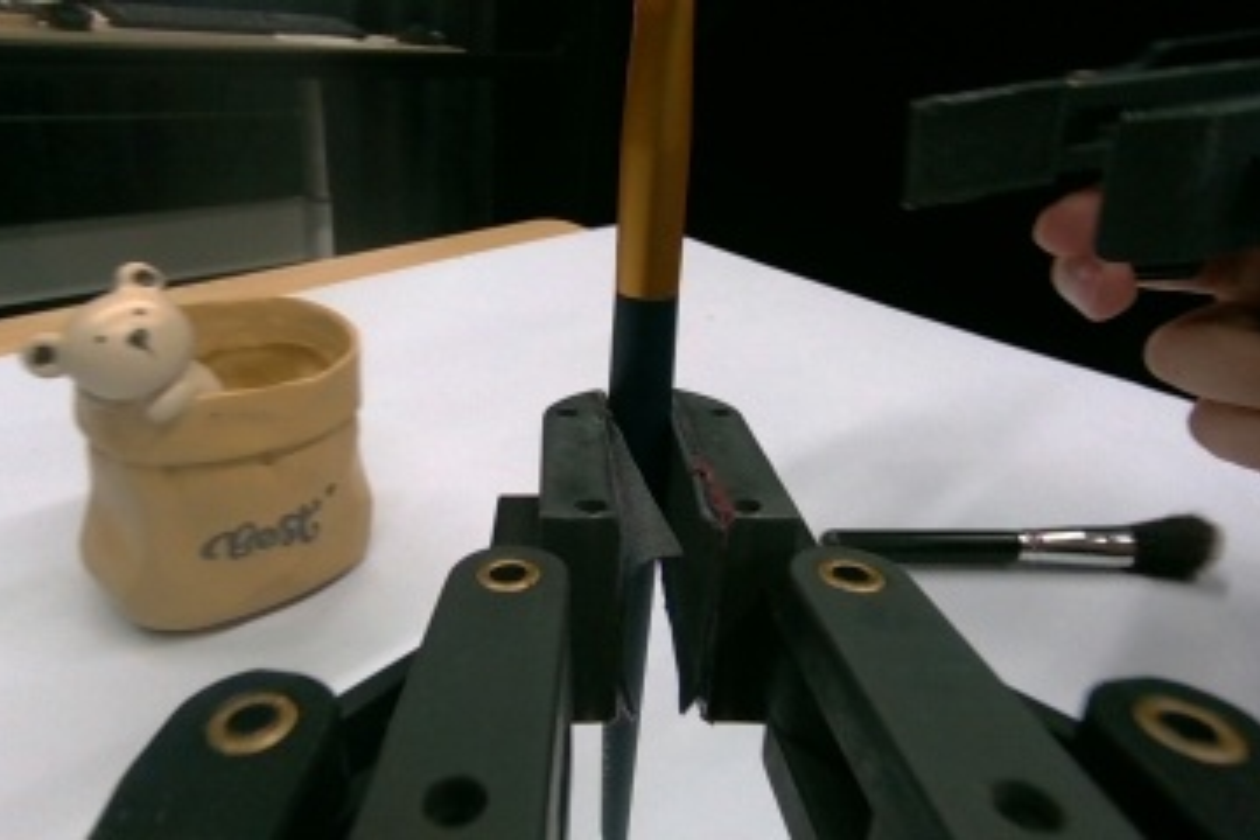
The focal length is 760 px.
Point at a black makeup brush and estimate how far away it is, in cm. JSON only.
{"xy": [1044, 544], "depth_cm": 27.5}
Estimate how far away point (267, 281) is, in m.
0.517
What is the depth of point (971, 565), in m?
0.279
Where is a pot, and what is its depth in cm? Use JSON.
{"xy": [225, 463], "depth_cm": 19.7}
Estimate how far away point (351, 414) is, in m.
0.222
